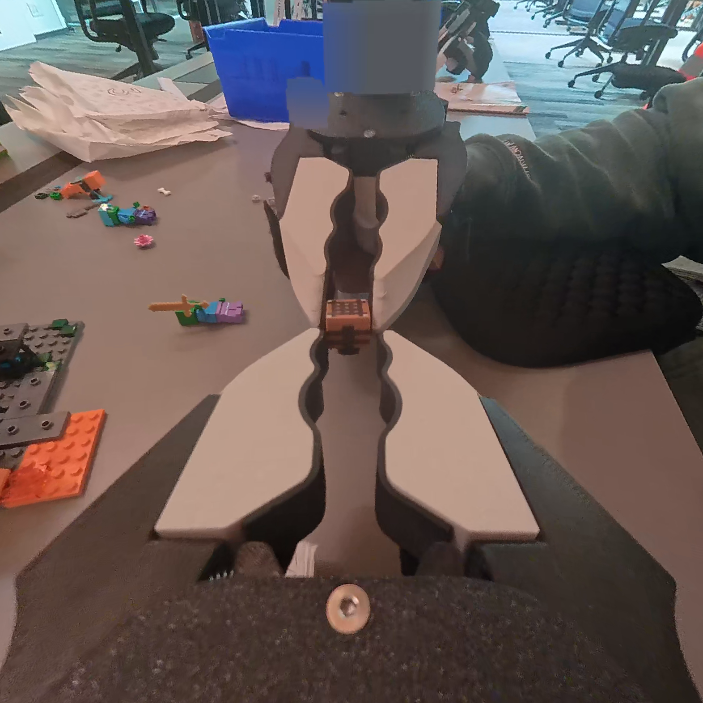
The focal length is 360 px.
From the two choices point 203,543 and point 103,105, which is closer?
point 203,543

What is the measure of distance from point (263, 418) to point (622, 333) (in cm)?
24.6

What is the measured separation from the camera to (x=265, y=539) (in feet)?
0.215

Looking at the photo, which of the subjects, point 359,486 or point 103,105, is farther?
point 103,105

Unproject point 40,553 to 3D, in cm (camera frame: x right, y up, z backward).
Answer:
(-13.5, -8.8, -15.5)

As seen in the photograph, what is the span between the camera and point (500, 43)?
163.51 inches

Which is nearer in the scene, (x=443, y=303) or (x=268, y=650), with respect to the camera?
(x=268, y=650)

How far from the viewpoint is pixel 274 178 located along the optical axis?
0.173 metres

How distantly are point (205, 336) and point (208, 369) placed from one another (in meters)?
0.030

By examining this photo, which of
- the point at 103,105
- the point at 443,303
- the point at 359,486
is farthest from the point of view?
the point at 103,105

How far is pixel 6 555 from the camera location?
0.157 m

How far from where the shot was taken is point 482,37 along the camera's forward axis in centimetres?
76.7

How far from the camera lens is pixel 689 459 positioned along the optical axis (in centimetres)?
19.1

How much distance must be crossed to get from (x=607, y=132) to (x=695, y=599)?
11.82 inches

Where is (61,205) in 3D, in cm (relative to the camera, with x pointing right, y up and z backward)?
(-29.1, 14.6, -36.8)

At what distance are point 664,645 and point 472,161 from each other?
0.906ft

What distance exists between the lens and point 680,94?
0.887 ft

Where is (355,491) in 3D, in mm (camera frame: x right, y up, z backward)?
(2, -70, -178)

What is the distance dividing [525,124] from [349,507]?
669mm

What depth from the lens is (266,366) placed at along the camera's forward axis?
0.104m

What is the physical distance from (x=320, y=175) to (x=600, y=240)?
0.819 feet

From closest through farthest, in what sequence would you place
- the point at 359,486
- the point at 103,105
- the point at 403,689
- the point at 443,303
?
the point at 403,689
the point at 359,486
the point at 443,303
the point at 103,105

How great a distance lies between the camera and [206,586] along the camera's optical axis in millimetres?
50
